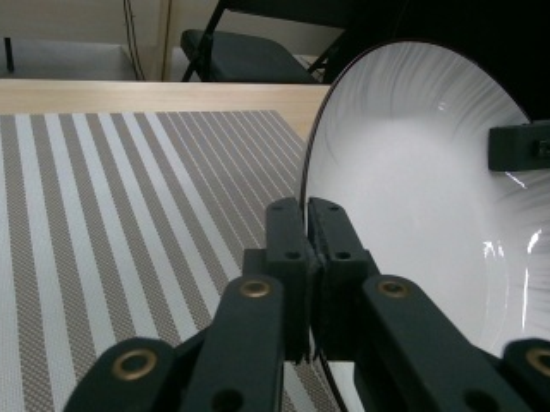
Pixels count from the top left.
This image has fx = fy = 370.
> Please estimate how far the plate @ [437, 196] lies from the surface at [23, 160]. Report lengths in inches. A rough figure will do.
approx 12 in
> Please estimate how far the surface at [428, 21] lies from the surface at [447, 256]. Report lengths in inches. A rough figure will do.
approx 61 in
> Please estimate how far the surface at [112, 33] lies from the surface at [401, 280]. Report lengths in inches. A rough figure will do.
approx 62 in
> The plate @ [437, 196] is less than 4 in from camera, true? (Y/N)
N
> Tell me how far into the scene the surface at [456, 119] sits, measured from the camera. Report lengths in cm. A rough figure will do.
Approximately 20 cm.
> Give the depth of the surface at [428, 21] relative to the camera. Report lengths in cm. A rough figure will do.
145 cm.
